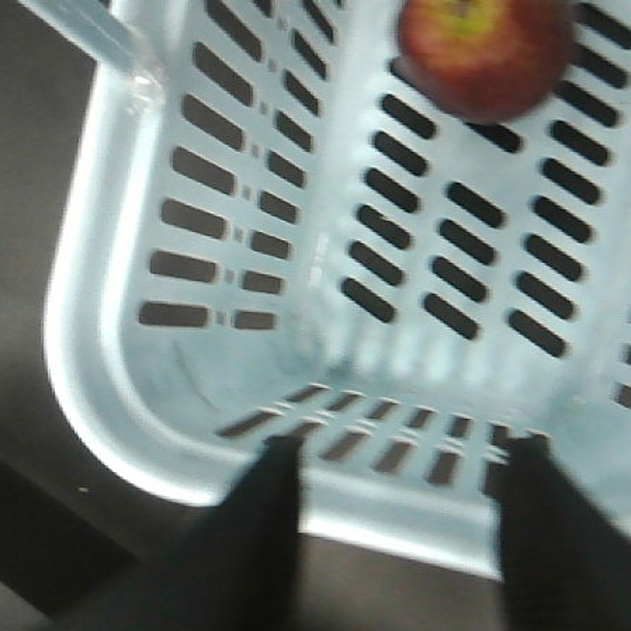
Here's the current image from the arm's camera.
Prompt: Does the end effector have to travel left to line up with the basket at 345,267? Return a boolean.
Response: True

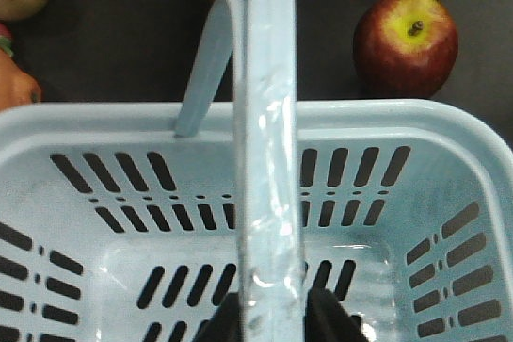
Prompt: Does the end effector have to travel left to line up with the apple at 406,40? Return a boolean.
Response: False

